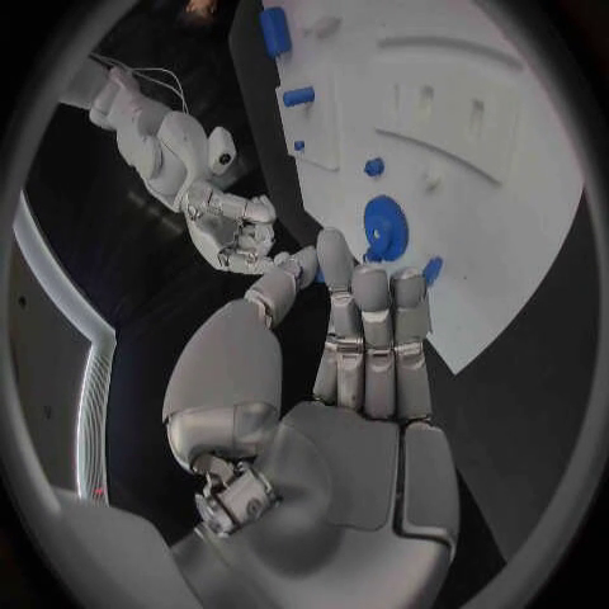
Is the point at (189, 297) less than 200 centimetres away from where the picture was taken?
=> yes
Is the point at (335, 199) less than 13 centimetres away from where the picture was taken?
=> no
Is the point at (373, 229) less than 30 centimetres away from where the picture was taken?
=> yes
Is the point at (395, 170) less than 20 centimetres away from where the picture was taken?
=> yes
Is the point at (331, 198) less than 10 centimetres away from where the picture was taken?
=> no
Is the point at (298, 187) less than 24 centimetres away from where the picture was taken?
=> no
